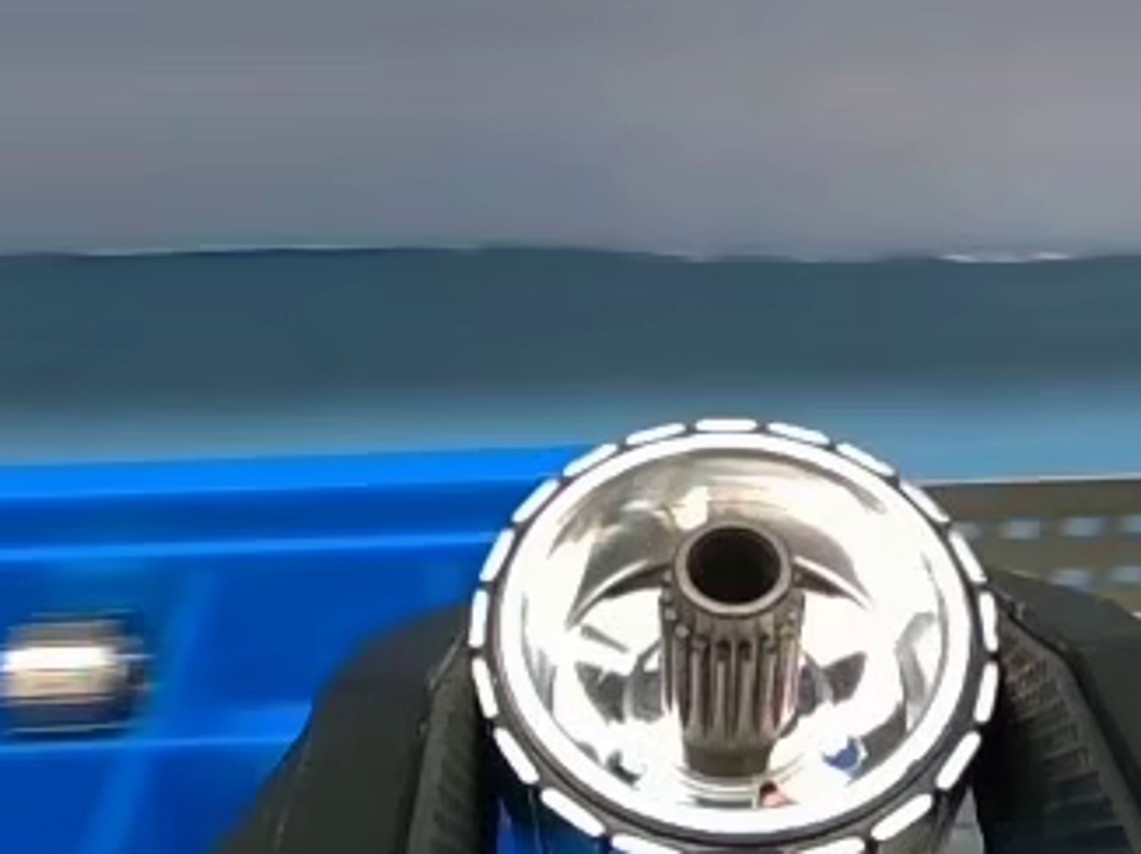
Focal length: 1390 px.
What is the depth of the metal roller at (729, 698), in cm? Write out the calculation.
Real span ≈ 3.1 cm
Endpoints: (481, 698), (995, 698)
Span in the image = 995 - 481 = 514 px
Distance = focal length * real span / span in the image = 1390 * 3.1 / 514 = 8.4 cm
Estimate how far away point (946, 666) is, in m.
0.083
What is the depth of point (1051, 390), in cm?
44.2
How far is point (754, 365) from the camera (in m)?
0.452
